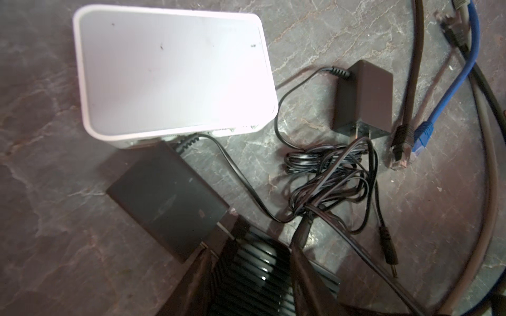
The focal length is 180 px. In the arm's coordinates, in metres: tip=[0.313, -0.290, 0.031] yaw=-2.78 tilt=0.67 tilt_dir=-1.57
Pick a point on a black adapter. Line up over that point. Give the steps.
Black adapter: at (362, 114)
Where the gripper would land: (249, 259)
Error right in the image ≈ 0.086 m
Error up in the image ≈ 0.083 m
Image right, in the arm's axes = (cos(yaw), sin(yaw)) = (cos(-2.78), sin(-2.78)) = (-0.935, -0.354)
Image up, in the arm's axes = (-sin(yaw), cos(yaw)) = (0.354, -0.935)
Move = error right * image right + error up * image up = 0.086 * (-0.935, -0.354) + 0.083 * (0.354, -0.935) = (-0.051, -0.108) m
Goal = tip + move = (0.313, -0.290) + (-0.051, -0.108) = (0.262, -0.398) m
Distance to move = sqrt((-0.051)^2 + (-0.108)^2) = 0.119 m
Lined up before the move (within 0.02 m)? 0.119 >= 0.02, so no
